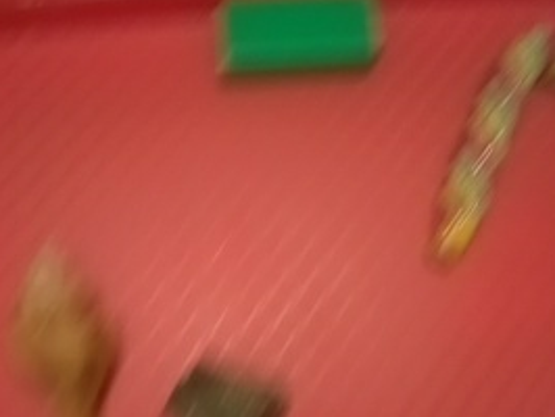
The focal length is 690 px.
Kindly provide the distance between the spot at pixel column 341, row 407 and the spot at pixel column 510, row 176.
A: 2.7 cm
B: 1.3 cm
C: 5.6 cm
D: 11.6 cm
D
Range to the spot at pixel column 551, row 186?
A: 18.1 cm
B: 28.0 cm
B
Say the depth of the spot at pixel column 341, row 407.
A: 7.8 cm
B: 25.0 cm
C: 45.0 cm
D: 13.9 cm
B
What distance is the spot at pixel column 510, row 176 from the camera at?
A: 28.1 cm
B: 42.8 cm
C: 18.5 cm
A
